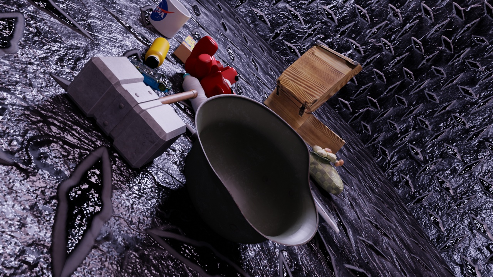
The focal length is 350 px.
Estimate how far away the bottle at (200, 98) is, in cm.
87.2
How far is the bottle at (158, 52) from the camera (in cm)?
85.8
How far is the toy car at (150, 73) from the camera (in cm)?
74.9
